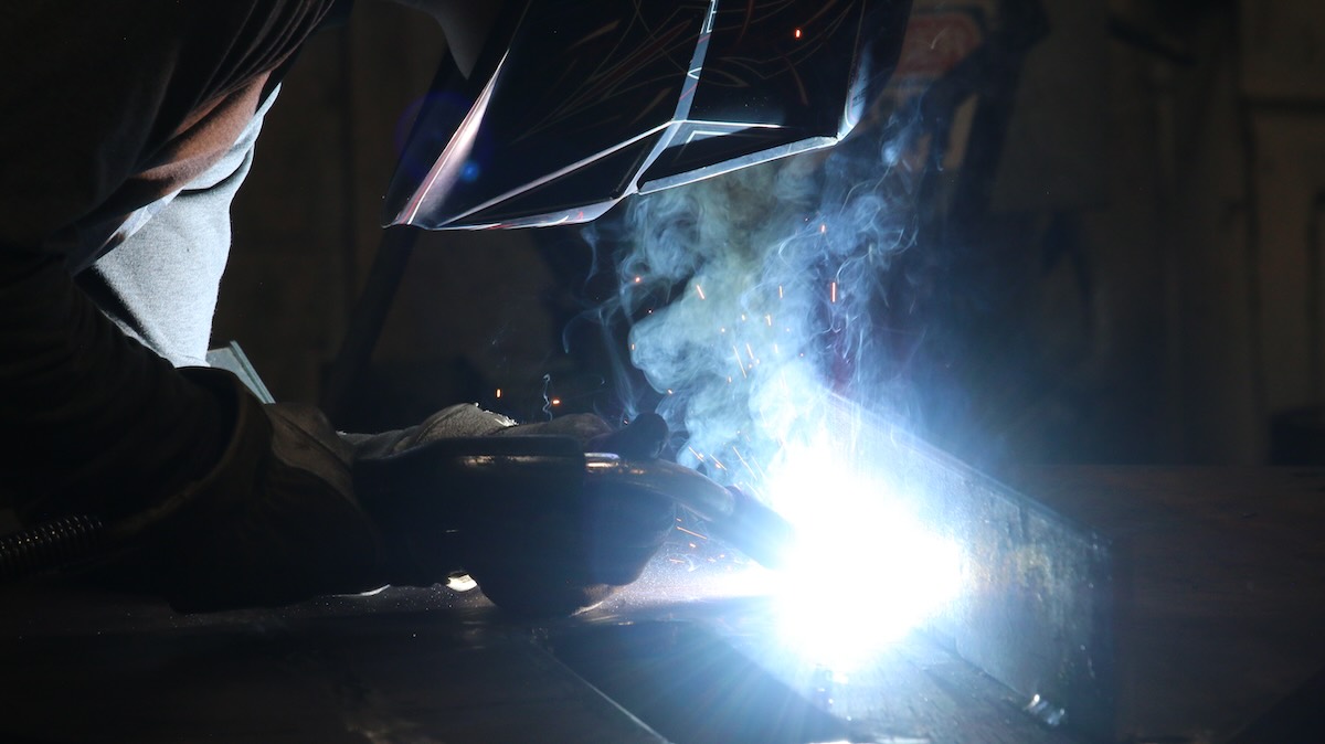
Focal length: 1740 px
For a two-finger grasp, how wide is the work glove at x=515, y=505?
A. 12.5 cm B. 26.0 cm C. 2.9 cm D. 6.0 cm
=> A
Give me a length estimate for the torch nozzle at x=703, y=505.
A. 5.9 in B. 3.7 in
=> A
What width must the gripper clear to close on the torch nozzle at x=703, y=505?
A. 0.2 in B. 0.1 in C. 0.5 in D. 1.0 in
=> D
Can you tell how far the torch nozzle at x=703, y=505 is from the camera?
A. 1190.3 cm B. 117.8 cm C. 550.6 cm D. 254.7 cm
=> B
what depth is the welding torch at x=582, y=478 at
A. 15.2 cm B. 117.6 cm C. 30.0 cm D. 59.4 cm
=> B
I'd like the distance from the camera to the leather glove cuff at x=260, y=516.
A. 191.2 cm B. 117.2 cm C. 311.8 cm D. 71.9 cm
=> B
